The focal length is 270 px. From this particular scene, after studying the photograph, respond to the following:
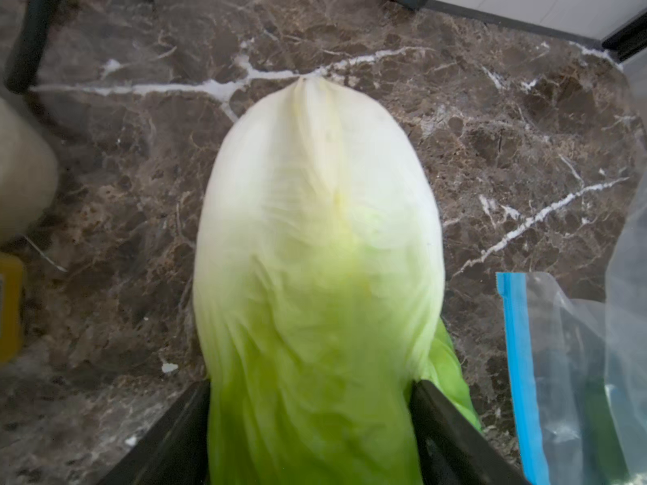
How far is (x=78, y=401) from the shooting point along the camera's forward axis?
115mm

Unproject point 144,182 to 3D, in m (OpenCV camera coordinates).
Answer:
(-0.097, -0.030, 0.141)

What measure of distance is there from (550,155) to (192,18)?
1.073 ft

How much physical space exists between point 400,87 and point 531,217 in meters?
0.156

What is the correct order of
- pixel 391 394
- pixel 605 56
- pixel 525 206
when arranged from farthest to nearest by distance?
pixel 605 56 > pixel 525 206 > pixel 391 394

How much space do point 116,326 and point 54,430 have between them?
4.4 centimetres

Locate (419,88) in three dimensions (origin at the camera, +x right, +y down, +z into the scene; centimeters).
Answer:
(7.9, -11.9, 22.9)

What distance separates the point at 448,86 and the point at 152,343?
28.3 centimetres

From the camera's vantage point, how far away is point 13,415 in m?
0.106

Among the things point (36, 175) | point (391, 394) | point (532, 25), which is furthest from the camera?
point (532, 25)

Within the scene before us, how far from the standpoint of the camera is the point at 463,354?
0.193 m

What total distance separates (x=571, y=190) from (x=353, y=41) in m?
0.247

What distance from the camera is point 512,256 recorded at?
0.751 ft

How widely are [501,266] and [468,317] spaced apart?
5.3 cm

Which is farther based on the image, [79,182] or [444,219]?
[444,219]

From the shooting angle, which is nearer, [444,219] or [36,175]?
[36,175]

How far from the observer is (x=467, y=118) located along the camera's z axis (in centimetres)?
24.4

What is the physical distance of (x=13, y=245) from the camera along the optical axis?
0.116m

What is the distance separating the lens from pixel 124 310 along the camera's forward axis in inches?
5.00

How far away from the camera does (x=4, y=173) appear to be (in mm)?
95

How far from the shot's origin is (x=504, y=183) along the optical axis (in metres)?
0.243

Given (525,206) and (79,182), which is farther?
(525,206)

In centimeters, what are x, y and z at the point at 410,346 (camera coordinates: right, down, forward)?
(2.8, 3.2, 9.0)
